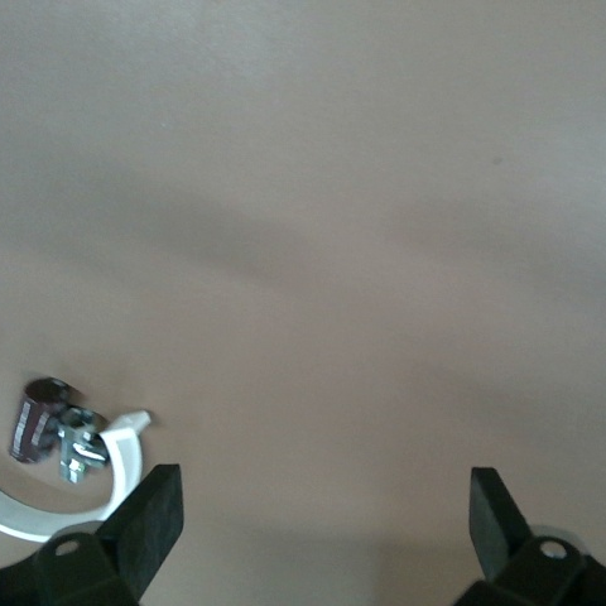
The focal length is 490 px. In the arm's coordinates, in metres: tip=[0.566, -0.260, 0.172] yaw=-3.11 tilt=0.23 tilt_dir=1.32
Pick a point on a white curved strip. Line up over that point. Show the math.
White curved strip: pixel (28, 523)
Where the gripper would land: (358, 319)
Offset right in the image ≈ -0.277 m
Offset up in the image ≈ -0.179 m
Image right, in the arm's axes = (cos(yaw), sin(yaw)) = (cos(-3.11), sin(-3.11)) = (-1.000, -0.032)
Image up, in the arm's axes = (-sin(yaw), cos(yaw)) = (0.032, -1.000)
Move = offset right × image right + offset up × image up = -0.277 × (-1.000, -0.032) + (-0.179) × (0.032, -1.000) = (0.271, 0.188) m
New position = tip + move = (0.566, -0.260) + (0.271, 0.188) = (0.837, -0.072) m
Distance to move = √(0.271² + 0.188²) = 0.330 m
Lined up already (within 0.02 m)? 0.330 ≥ 0.02, so no
